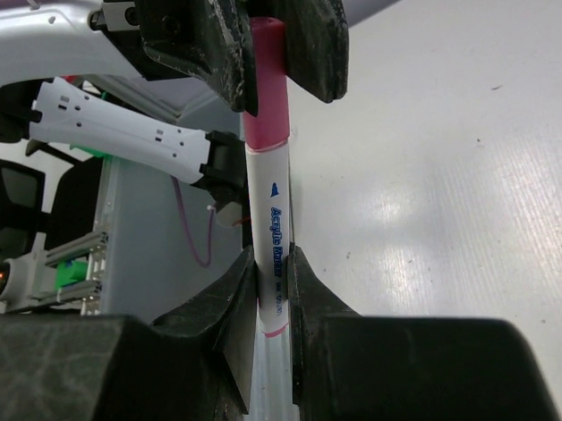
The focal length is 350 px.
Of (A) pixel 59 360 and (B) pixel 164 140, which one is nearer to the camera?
(A) pixel 59 360

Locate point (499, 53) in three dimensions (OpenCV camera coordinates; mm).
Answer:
(281, -202, 441)

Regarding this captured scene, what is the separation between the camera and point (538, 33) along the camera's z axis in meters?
0.421

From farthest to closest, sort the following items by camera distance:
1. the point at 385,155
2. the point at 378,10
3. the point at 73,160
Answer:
the point at 73,160
the point at 378,10
the point at 385,155

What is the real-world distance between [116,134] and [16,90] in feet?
0.327

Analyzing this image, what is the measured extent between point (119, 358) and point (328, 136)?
1.810ft

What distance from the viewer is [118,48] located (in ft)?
0.787

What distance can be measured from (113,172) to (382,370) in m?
1.006

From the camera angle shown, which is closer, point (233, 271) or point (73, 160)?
point (233, 271)

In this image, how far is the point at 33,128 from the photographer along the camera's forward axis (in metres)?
0.370

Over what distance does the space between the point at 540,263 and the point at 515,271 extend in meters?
0.024

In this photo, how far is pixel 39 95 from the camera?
37.0 cm

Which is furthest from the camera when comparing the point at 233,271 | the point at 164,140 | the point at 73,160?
the point at 73,160

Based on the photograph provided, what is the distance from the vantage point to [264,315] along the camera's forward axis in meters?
0.143

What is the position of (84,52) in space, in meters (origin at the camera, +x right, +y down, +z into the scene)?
(-0.142, -0.115, 0.253)

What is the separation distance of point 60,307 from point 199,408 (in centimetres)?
107.2

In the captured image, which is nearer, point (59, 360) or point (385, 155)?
point (59, 360)

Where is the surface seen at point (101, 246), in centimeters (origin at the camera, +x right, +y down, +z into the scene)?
(-43.2, 8.6, 84.8)

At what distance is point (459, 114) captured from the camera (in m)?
0.448

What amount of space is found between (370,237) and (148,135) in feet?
1.027

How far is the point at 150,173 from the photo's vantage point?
83.4 centimetres

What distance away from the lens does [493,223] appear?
39.1 cm

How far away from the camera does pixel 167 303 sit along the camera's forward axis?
66.8 centimetres
